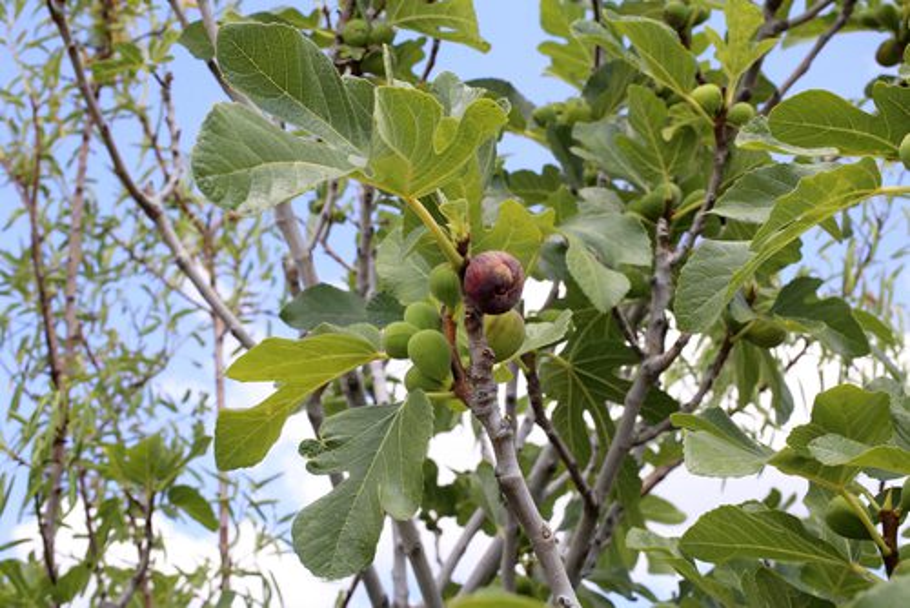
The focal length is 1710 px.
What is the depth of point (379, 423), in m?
1.076
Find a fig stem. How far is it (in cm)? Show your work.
Pixel: (437, 232)
Edge pixels: (410, 197), (461, 266)
Size in pixels = sqrt((461 - 410)^2 + (266 - 197)^2) = 86 px
True size ≈ 5.1 cm
Depth = focal length * true size / size in pixels = 1710 * 5.1 / 86 = 101.4 cm
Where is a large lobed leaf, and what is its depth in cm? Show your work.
Pixel: (366, 483)
Edge pixels: (315, 574), (412, 392)
Size in pixels = sqrt((412 - 315)^2 + (574 - 392)^2) = 206 px
True size ≈ 12.7 cm
Depth = focal length * true size / size in pixels = 1710 * 12.7 / 206 = 105.4 cm
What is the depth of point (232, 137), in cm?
91.8
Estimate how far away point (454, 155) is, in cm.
95.9
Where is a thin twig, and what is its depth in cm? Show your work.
Pixel: (554, 434)
Edge pixels: (523, 357), (594, 514)
Size in pixels = sqrt((594 - 523)^2 + (514 - 357)^2) = 172 px
True size ≈ 13.1 cm
Depth = focal length * true size / size in pixels = 1710 * 13.1 / 172 = 130.2 cm
